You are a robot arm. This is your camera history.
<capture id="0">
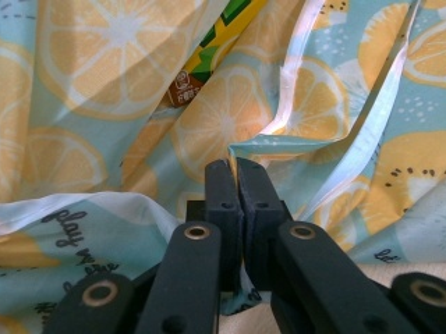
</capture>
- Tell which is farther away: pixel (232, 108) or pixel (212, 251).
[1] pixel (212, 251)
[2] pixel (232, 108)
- 2
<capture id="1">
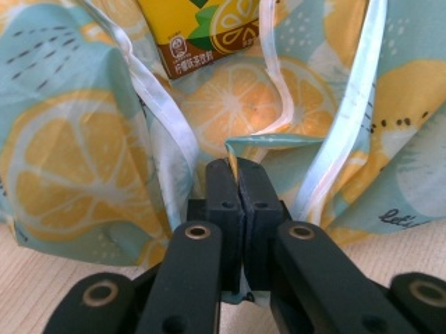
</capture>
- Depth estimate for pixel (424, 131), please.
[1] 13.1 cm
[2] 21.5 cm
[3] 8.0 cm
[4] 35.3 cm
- 1
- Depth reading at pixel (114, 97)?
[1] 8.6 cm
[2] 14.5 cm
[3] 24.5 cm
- 1
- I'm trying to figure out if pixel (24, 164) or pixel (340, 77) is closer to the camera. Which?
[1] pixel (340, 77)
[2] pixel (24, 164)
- 2
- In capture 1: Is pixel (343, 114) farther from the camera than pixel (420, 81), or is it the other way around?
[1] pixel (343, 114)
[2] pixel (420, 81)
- 2
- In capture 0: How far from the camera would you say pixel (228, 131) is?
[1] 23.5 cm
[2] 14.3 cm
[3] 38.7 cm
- 2
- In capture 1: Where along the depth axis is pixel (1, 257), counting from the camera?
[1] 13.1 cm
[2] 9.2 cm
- 1
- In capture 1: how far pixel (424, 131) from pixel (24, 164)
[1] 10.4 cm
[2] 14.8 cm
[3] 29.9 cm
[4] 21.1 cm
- 2
